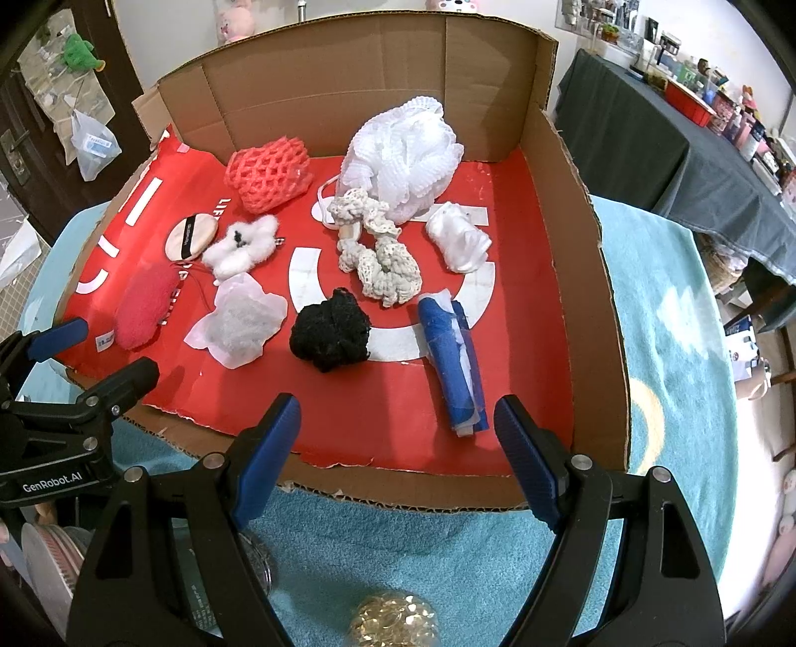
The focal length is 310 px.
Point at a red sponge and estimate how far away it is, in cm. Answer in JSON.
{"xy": [145, 304], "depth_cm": 16.7}
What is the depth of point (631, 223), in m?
0.220
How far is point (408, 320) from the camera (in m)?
0.179
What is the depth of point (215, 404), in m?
0.155
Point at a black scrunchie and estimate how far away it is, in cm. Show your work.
Location: (330, 333)
Edges: (312, 304), (347, 364)
Apparent size = sqrt((347 - 312)**2 + (364 - 304)**2) = 69 px
Physical size ~ 3.5 cm
Distance from the camera = focal length * physical size / apparent size = 310 * 3.5 / 69 = 15.7 cm
